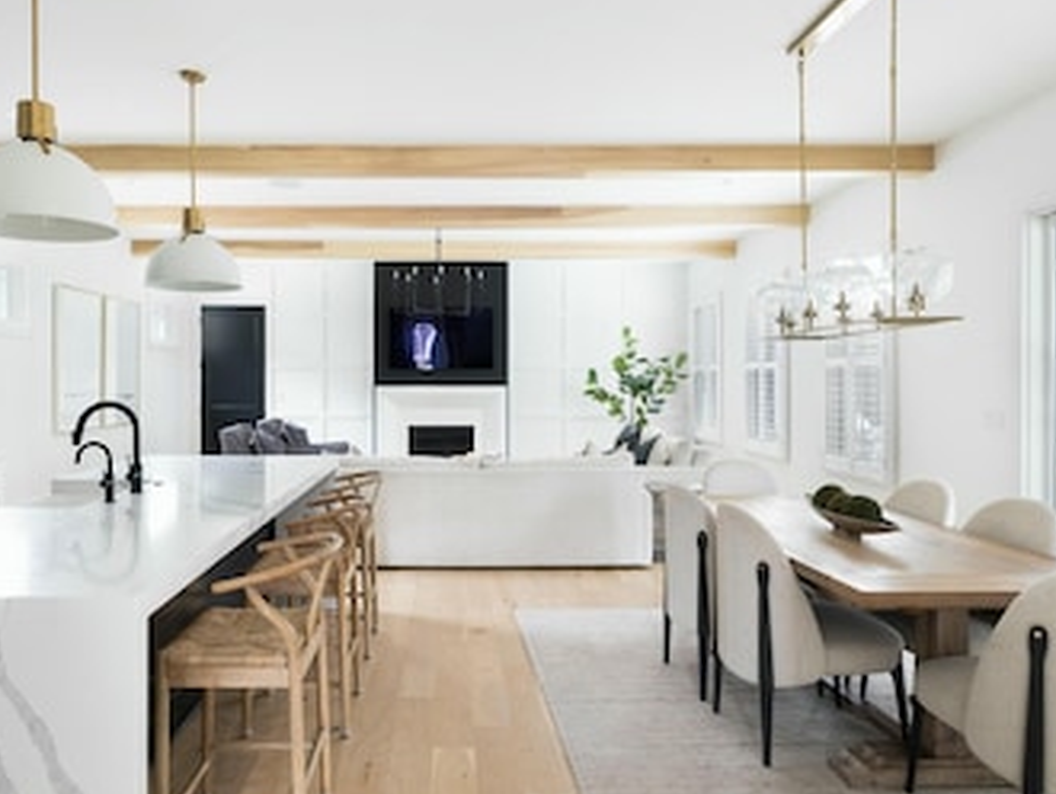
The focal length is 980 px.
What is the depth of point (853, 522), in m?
3.416
